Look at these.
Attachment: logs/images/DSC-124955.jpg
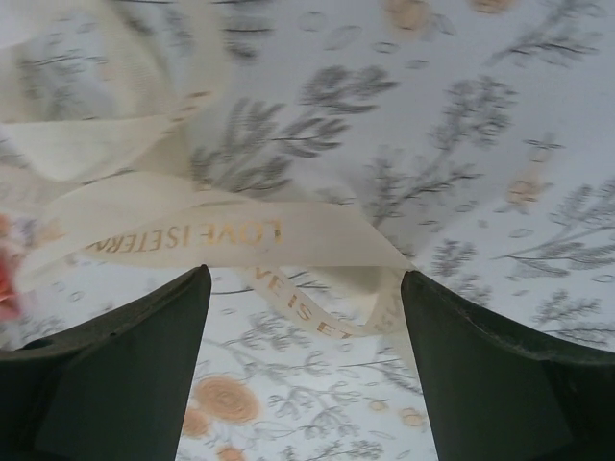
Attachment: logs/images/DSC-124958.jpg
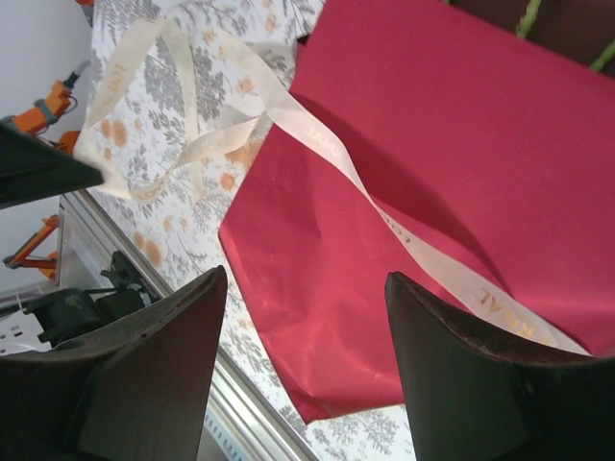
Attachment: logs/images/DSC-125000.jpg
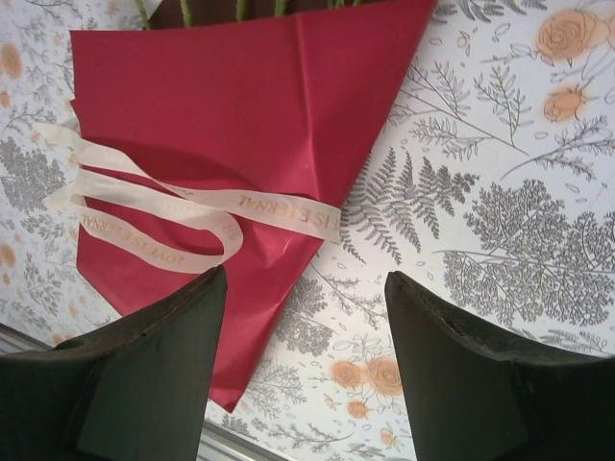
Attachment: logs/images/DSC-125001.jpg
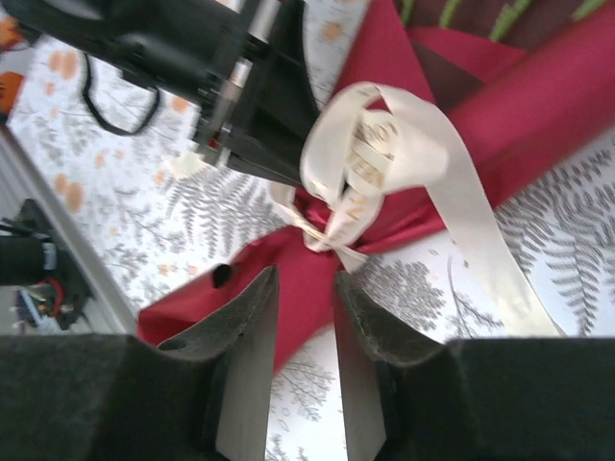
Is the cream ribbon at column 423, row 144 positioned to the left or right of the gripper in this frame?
right

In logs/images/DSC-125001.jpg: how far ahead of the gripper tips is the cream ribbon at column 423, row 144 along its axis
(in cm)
about 5.8 cm

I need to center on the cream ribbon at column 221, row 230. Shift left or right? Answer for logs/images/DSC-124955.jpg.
left

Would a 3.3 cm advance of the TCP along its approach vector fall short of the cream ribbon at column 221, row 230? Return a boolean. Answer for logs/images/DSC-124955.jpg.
false

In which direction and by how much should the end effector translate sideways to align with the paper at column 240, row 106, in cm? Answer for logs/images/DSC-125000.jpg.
left by 5.1 cm

